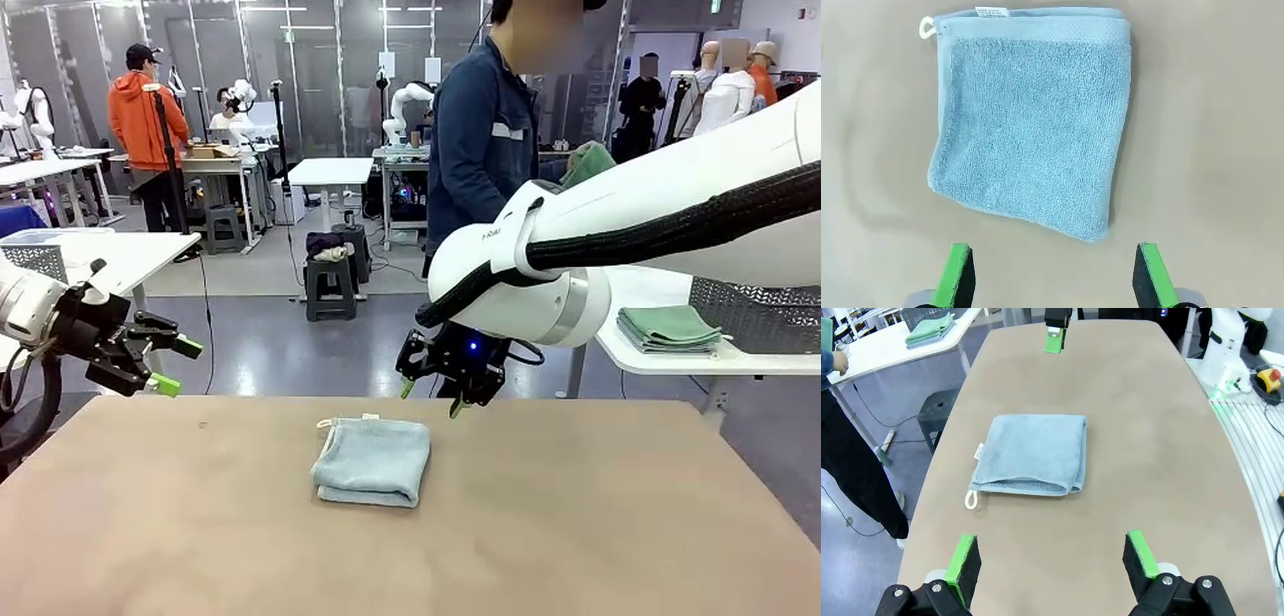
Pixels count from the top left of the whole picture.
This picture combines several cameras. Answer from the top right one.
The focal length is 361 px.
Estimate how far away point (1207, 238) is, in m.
0.270
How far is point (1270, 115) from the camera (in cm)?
23.2
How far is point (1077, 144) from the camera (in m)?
0.301
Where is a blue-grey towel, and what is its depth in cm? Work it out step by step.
Pixel: (1035, 144)
Endpoints: (1026, 9), (1026, 220)
Apparent span = 220 - 9 = 211 px
Physical span ≈ 18.5 cm
Distance = focal length · physical span / apparent span = 361 · 18.5 / 211 = 31.7 cm
